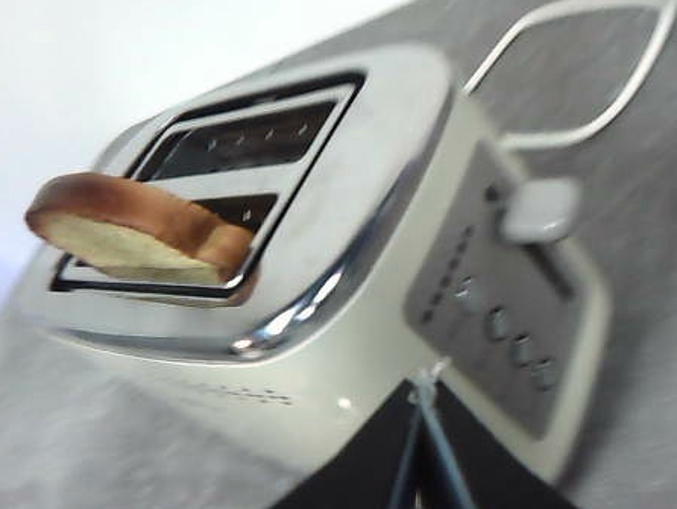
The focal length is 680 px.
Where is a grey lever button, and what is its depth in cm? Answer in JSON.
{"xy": [541, 211], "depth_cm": 25.6}
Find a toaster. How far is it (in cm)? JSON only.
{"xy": [410, 246], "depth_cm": 23.1}
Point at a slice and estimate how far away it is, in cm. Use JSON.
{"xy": [129, 230], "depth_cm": 22.2}
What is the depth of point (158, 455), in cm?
51.0
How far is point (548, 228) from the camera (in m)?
0.253
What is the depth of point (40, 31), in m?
0.863
